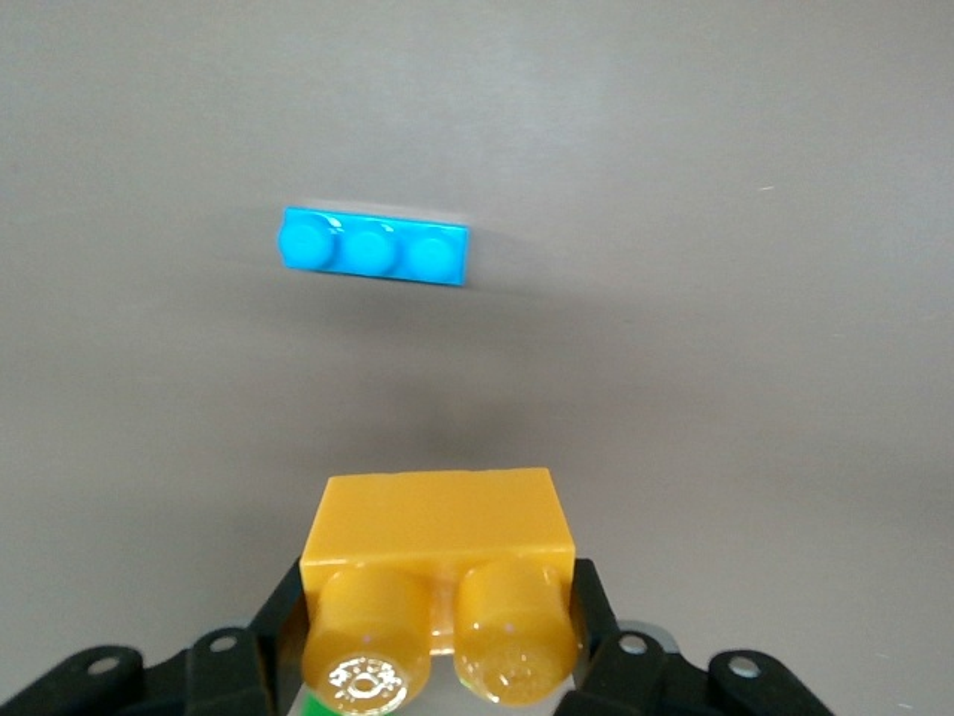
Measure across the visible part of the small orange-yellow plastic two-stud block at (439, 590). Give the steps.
Actual span ≈ 6.1 cm
Endpoints: (306, 595), (570, 587)
Span in the image = √((570 − 306)² + (595 − 587)²) = 264 px
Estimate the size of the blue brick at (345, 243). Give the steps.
Actual span ≈ 9.4 cm
Endpoints: (279, 236), (466, 256)
Span in the image = √((466 − 279)² + (256 − 236)²) = 188 px
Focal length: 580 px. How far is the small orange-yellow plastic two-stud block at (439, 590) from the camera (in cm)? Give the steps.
Depth = focal length × actual span / span in the image = 580 × 6.1 / 264 = 13.4 cm
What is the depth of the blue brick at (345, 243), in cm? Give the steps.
Depth = focal length × actual span / span in the image = 580 × 9.4 / 188 = 29.0 cm
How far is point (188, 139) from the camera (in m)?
0.318
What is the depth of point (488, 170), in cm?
32.7
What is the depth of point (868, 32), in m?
0.314
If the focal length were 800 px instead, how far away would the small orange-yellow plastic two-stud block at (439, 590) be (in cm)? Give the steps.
Depth = focal length × actual span / span in the image = 800 × 6.1 / 264 = 18.5 cm
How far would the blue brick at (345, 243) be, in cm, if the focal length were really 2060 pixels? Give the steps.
Depth = focal length × actual span / span in the image = 2060 × 9.4 / 188 = 103.0 cm
